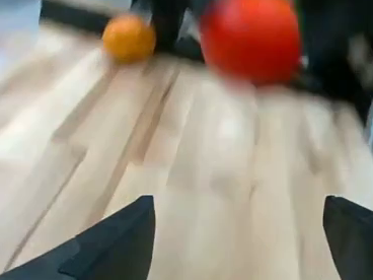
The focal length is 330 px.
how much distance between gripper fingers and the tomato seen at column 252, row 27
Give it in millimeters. 58
